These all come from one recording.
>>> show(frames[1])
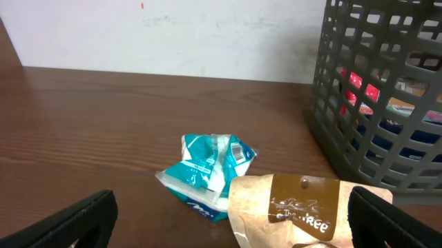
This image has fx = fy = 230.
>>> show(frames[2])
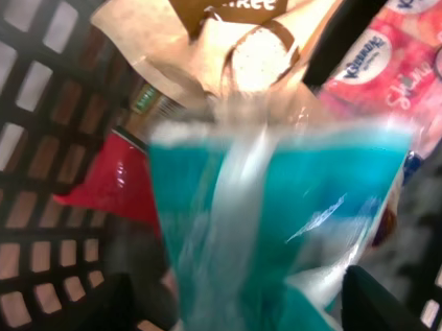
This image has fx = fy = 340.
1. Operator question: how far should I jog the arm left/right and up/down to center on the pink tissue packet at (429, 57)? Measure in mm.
115 to the right / 48 up
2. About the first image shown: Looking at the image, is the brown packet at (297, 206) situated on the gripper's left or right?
right
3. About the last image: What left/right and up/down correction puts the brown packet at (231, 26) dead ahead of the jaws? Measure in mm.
6 to the right / 62 up
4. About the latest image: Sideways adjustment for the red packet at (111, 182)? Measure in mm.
74 to the left
